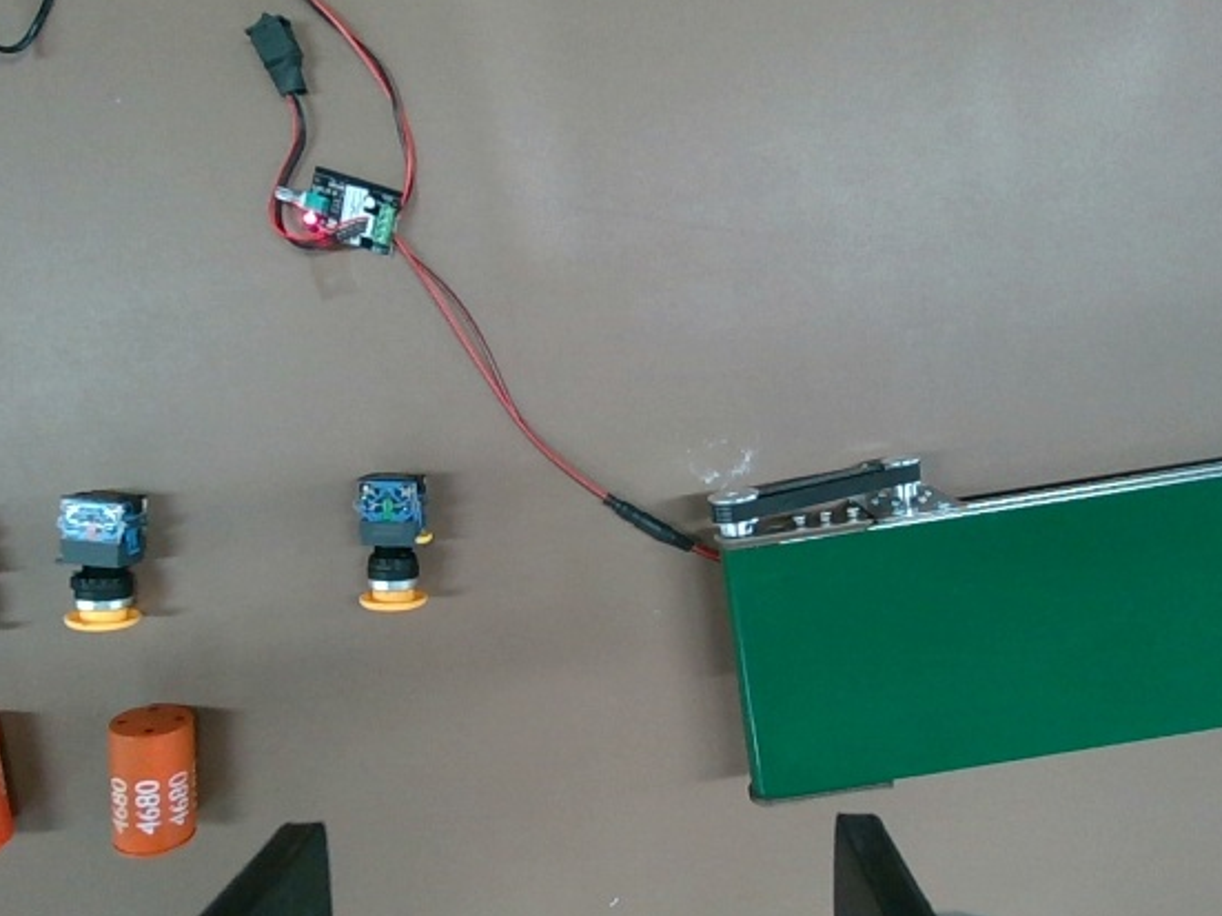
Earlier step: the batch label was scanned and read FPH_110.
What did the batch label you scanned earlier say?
The batch label read FPH_110.
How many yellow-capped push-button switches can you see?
You can see two of them.
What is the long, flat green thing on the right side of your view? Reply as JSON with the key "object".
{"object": "conveyor belt"}
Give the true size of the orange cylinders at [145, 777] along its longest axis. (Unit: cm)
That's around 8.8 cm.
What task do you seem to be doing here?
You seem to be getting ready to pick up parts laid out on the table, perhaps to place them on the conveyor.
